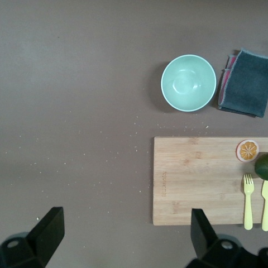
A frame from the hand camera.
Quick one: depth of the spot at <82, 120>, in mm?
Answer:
The spot at <82, 120> appears at a camera distance of 530mm.
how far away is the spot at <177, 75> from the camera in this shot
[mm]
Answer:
The spot at <177, 75> has a depth from the camera of 490mm.
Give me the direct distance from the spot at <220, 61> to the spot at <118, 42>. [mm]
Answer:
Straight-line distance, the spot at <220, 61> to the spot at <118, 42>: 241mm.
